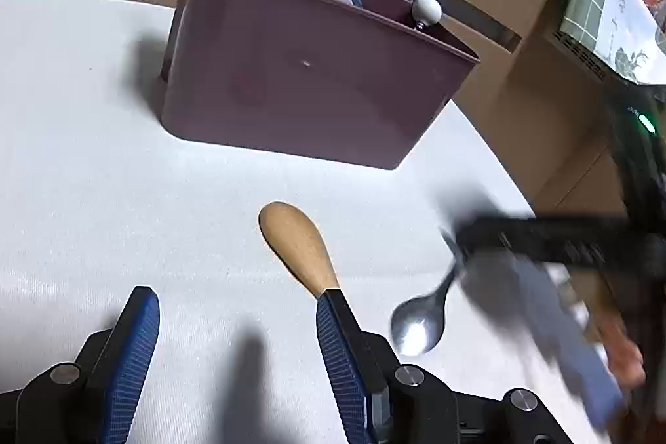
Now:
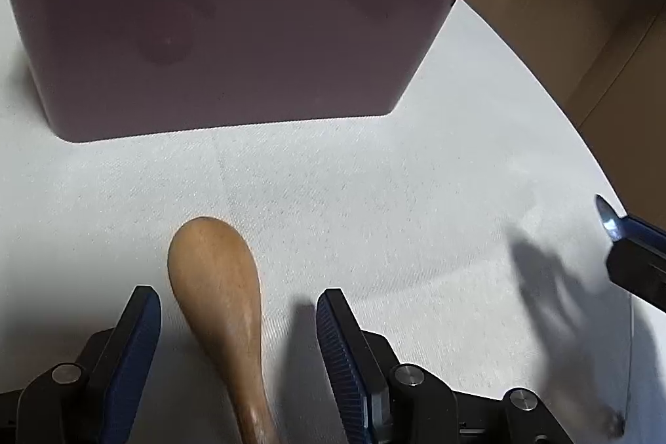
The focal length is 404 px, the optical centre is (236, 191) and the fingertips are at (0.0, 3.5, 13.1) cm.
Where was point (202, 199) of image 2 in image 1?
[274, 195]
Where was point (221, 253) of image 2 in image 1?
[296, 226]
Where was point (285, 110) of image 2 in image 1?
[328, 152]
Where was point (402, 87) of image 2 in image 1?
[405, 153]
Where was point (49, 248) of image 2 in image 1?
[167, 207]
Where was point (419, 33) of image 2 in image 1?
[423, 119]
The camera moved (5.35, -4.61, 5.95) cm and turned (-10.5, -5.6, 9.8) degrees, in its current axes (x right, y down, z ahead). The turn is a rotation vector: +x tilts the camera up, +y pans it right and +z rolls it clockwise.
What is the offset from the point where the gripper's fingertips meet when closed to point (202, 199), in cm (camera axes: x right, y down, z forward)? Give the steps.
In image 1: (274, 195)
Lens distortion: small
With the camera's turn undone = (274, 195) rotated by (10.5, 5.6, -9.8) degrees = (309, 110)
Disparity in x = 309 - 202 = 107 px
Pixels from centre = 309 - 236 = 73 px
Depth = (focal length × move right - pixels from centre × move ahead) / disparity = (404 × 5.35 - 73 × 5.95) / 107 = (2161.4 - 434.35) / 107 = 1727.05 / 107 = 16.1 cm
Right of the camera = (x - centre x) × depth / focal length = (202 - 236) × 16.1 / 404 = -1.4 cm
Down from the camera = (y - centre y) × depth / focal length = (199 - 191) × 16.1 / 404 = 0.3 cm
Offset = (right, down, depth) - fingertips = (-1.4, 0.3, 16.1) - (0.0, 3.5, 13.1) = (-1.4, -3.2, 3.0) cm
Between the fingers? no
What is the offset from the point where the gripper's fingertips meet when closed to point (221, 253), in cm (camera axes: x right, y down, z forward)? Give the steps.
In image 1: (296, 226)
Lens distortion: small
With the camera's turn undone = (296, 226) rotated by (10.5, 5.6, -9.8) degrees = (336, 138)
Disparity in x = 336 - 221 = 115 px
Pixels from centre = 336 - 236 = 100 px
Depth = (focal length × move right - pixels from centre × move ahead) / disparity = (404 × 5.35 - 100 × 5.95) / 115 = (2161.4 - 595) / 115 = 1566.4 / 115 = 13.6 cm
Right of the camera = (x - centre x) × depth / focal length = (221 - 236) × 13.6 / 404 = -0.5 cm
Down from the camera = (y - centre y) × depth / focal length = (253 - 191) × 13.6 / 404 = 2.1 cm
Offset = (right, down, depth) - fingertips = (-0.5, 2.1, 13.6) - (0.0, 3.5, 13.1) = (-0.5, -1.4, 0.5) cm
Between the fingers? maybe
